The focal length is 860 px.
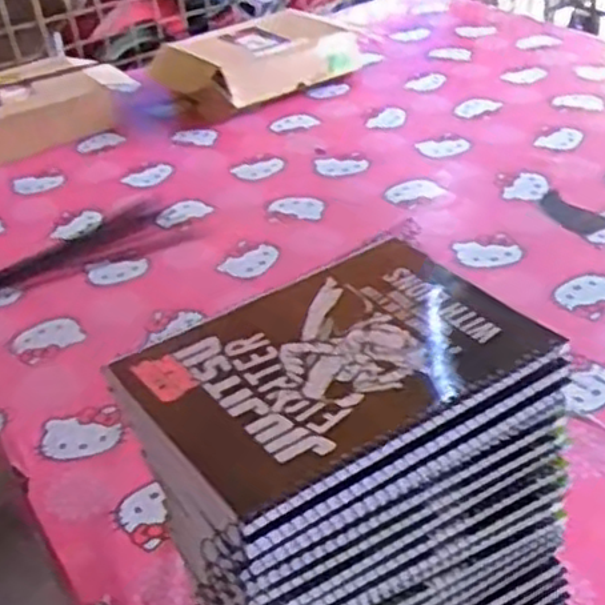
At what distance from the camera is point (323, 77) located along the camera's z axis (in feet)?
4.969

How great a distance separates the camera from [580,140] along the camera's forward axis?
1267 mm

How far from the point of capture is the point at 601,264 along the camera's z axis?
99.6 centimetres

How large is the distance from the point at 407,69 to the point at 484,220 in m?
0.543

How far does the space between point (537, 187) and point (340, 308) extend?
0.740 metres

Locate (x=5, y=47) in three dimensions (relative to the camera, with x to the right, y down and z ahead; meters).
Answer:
(-0.537, -0.460, 1.631)

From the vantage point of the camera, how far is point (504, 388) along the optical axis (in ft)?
1.384

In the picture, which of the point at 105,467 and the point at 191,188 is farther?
the point at 191,188

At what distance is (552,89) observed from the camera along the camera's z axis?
55.23 inches

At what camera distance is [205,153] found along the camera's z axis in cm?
137.3

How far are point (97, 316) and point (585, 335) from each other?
0.559m

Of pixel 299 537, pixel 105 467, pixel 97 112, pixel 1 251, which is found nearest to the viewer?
pixel 299 537

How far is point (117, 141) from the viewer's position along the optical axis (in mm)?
1428

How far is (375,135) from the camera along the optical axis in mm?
1358

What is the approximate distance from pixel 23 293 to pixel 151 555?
1.600 feet

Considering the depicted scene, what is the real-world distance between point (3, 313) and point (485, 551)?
751 millimetres

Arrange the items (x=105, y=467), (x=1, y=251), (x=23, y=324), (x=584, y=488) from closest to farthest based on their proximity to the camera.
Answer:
1. (x=584, y=488)
2. (x=105, y=467)
3. (x=23, y=324)
4. (x=1, y=251)

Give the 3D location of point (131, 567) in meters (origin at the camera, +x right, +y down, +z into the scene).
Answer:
(-0.141, 0.218, 0.700)

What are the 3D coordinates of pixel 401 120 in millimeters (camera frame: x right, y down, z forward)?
(158, -284, 1380)

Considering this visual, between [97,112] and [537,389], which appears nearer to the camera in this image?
[537,389]

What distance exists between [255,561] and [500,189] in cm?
88.8

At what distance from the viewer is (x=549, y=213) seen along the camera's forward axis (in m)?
1.103

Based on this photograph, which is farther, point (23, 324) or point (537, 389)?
point (23, 324)
